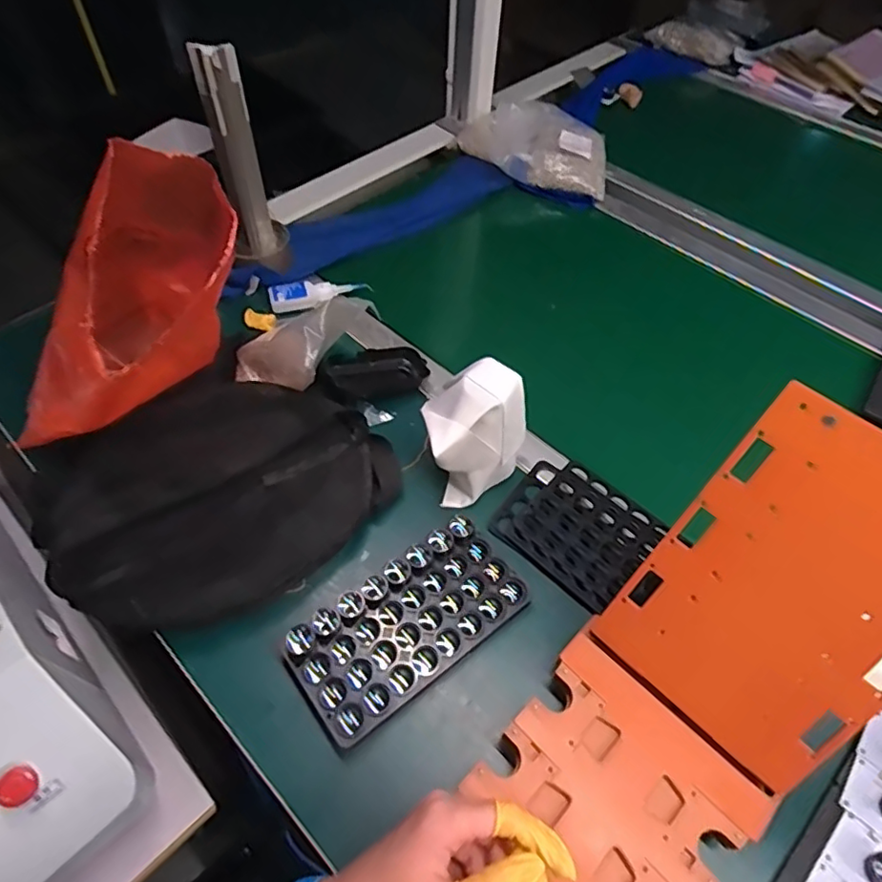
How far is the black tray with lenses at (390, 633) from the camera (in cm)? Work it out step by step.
Edges: (307, 700), (493, 552)
Real span ≈ 19.8 cm
Span in pixels = √((493 - 307)² + (700 - 552)²) = 238 px
Focal length ≈ 580 px
Depth = focal length · real span / span in pixels = 580 · 19.8 / 238 = 48.3 cm
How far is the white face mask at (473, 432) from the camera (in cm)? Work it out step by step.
Edges: (473, 363), (473, 504)
Real span ≈ 13.0 cm
Span in pixels = 504 - 363 = 141 px
Depth = focal length · real span / span in pixels = 580 · 13.0 / 141 = 53.5 cm
